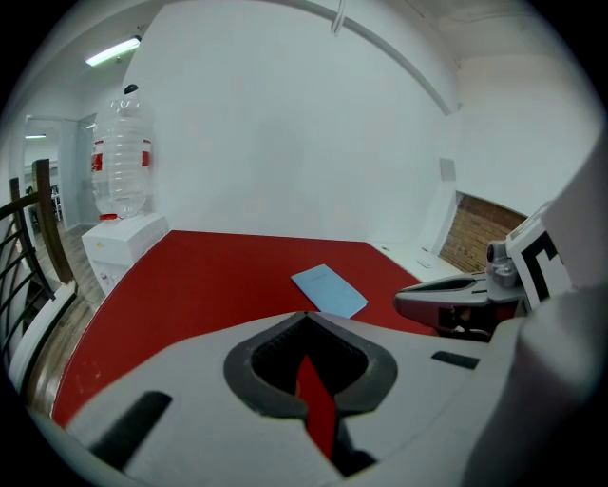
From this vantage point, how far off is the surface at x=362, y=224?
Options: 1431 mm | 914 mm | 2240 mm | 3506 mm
914 mm
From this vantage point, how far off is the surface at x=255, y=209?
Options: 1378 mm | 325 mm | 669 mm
669 mm
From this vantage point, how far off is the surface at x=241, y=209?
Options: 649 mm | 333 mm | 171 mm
649 mm
